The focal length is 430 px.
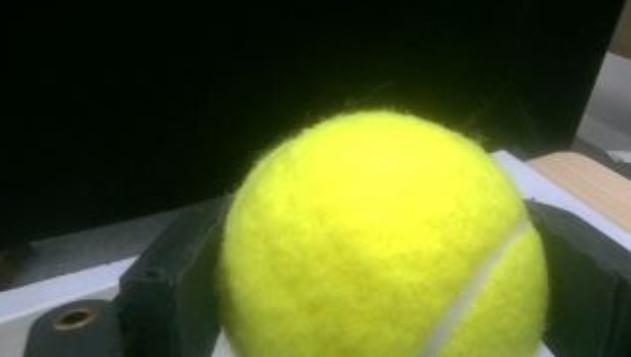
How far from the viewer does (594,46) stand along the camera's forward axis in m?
1.127

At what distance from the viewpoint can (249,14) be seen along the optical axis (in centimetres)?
98.8

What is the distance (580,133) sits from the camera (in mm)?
1854

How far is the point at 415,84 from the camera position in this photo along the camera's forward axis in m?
1.247

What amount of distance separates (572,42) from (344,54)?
0.629 m

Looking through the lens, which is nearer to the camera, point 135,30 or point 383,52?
point 135,30

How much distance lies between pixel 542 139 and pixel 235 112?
0.964m

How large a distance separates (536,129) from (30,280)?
156.7 centimetres

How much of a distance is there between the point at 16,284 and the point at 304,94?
0.944m

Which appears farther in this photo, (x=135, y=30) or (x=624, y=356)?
(x=135, y=30)

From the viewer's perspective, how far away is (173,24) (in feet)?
3.140

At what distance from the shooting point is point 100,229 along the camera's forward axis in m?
1.357

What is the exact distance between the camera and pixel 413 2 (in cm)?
108.8

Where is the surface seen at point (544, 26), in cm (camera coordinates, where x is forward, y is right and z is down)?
(117.9, 63.5, -42.0)

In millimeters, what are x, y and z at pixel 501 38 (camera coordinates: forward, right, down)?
(1224, 531, -399)

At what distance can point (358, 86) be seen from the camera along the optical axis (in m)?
1.193
